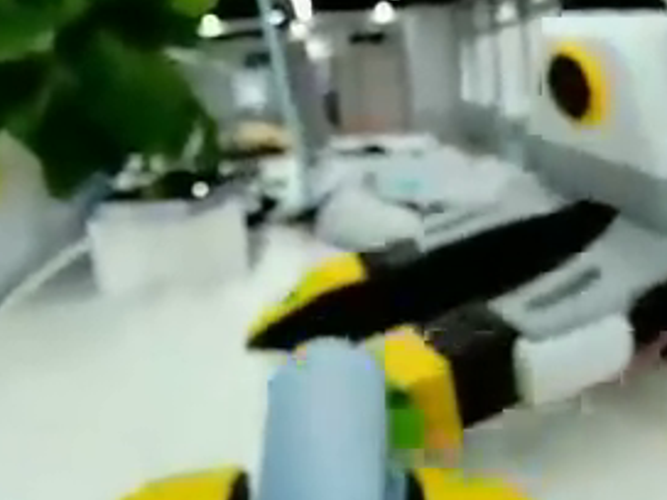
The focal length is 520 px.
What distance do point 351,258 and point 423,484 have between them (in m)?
0.10

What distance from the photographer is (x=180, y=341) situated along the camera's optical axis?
0.790 feet

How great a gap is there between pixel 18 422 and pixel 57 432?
0.072 ft

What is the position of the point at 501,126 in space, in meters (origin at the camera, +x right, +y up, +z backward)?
(1.774, 1.303, -5.249)

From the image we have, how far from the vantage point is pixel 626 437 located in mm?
138

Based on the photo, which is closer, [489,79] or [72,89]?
[72,89]

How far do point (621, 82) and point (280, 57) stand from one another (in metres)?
0.33

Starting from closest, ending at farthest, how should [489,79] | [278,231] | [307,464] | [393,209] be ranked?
1. [307,464]
2. [393,209]
3. [278,231]
4. [489,79]

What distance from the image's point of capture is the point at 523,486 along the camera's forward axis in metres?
0.13

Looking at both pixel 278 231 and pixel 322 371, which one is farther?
pixel 278 231

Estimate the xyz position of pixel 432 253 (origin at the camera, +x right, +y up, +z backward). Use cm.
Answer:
(3.4, -0.1, -18.1)

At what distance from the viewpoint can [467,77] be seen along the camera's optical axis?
591.2 centimetres

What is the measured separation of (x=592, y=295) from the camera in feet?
0.42

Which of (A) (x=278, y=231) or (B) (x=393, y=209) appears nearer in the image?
(B) (x=393, y=209)

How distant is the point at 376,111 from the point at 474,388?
251.46 inches

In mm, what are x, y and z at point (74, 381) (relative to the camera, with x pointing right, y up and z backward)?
(-111, -57, -202)

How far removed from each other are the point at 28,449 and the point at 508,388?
6.22 inches

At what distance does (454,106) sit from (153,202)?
6273 millimetres

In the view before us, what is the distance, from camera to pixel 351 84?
20.143 ft

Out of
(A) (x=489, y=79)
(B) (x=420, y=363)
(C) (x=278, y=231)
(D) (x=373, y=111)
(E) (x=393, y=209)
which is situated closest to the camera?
(B) (x=420, y=363)

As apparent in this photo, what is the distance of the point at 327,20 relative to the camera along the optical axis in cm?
589.0

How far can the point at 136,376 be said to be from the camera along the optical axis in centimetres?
20.7

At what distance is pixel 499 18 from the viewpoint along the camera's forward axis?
16.902 feet
